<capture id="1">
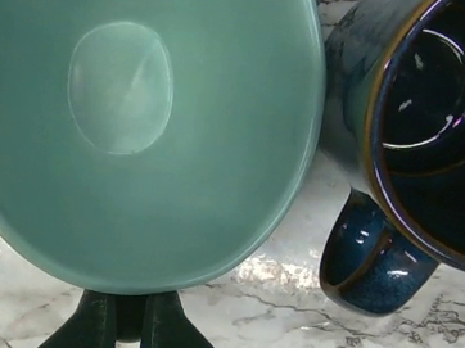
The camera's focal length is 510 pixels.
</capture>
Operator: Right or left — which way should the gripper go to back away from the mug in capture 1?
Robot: left
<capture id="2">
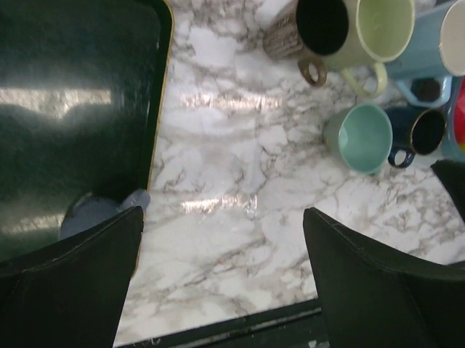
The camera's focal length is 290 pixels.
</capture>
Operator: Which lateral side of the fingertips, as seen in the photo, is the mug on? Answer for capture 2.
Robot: right
